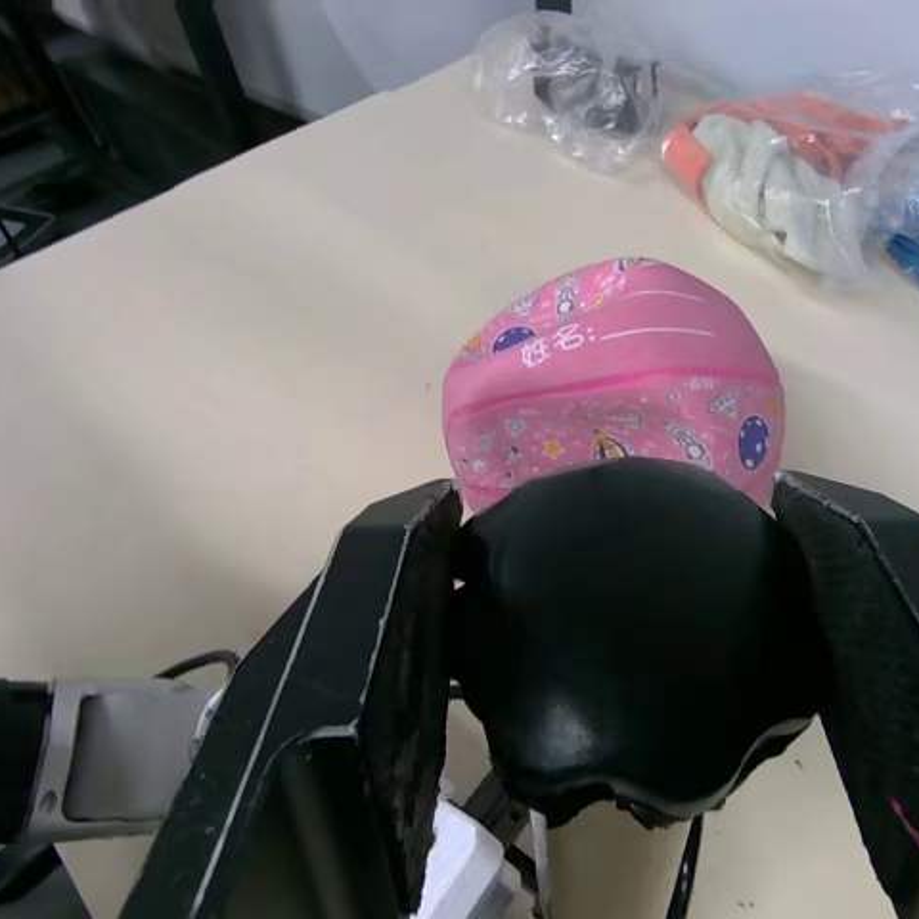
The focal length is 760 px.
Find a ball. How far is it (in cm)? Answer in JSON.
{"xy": [611, 393], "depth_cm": 32.5}
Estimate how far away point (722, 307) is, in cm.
34.2
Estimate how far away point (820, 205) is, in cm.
54.0
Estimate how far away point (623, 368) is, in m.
0.320
